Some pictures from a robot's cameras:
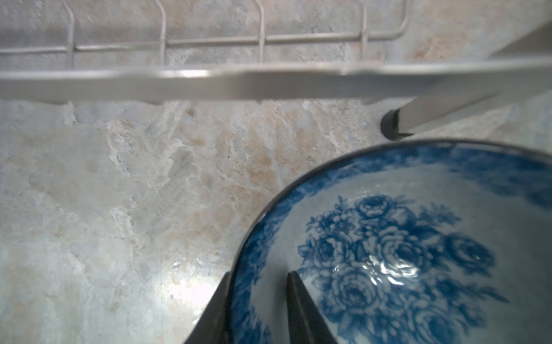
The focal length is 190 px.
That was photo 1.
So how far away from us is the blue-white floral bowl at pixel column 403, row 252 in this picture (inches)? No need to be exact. The depth is 4 inches.
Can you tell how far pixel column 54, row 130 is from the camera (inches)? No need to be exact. The depth is 5 inches.
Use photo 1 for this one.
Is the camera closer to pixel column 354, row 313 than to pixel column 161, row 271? Yep
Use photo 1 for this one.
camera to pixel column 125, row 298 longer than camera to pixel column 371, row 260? Yep
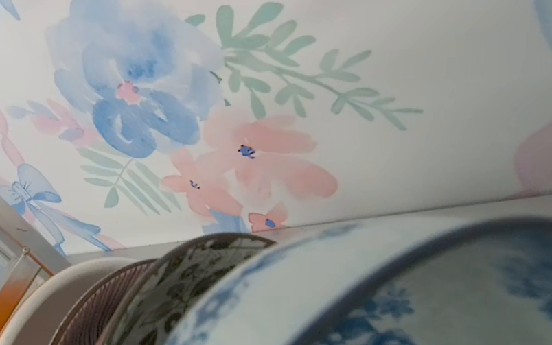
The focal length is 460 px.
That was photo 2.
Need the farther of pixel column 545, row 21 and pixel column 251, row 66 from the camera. pixel column 251, row 66
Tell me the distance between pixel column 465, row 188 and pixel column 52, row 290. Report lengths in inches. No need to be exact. It comes to 10 inches.
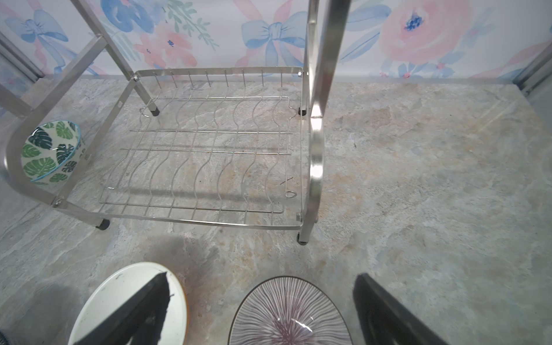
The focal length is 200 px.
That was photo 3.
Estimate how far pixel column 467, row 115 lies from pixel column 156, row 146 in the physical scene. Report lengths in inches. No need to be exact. Around 23 inches.
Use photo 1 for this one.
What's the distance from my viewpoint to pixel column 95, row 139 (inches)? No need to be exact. 5 inches from the camera.
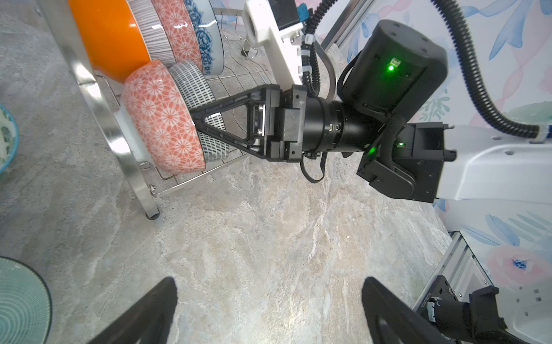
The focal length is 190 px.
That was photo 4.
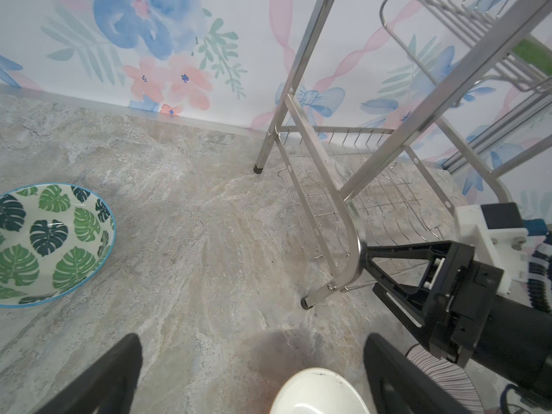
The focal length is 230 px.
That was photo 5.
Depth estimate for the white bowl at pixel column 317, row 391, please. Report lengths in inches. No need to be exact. Roughly 10 inches from the viewpoint.
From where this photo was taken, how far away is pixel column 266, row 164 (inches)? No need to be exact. I'd estimate 17 inches.
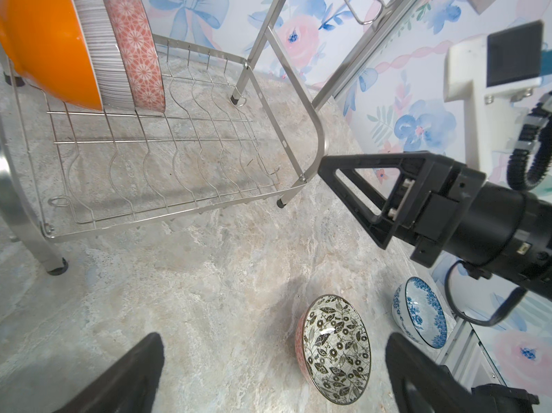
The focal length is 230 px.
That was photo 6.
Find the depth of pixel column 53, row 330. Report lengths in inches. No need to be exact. About 8 inches.
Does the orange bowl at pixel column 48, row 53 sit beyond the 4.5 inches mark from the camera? Yep
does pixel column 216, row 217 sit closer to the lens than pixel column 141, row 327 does Nope
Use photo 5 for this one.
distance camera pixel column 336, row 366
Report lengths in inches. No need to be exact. The depth is 12 inches.
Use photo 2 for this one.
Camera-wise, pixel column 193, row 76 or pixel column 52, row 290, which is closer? That would be pixel column 52, row 290.
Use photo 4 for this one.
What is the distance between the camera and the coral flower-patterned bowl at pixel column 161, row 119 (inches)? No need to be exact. 7 inches, roughly.
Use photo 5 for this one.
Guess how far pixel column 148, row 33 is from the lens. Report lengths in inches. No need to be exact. About 13 inches from the camera.
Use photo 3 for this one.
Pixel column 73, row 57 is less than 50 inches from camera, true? Yep
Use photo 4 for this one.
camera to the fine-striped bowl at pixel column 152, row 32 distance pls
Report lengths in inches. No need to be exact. Its depth is about 8 inches.
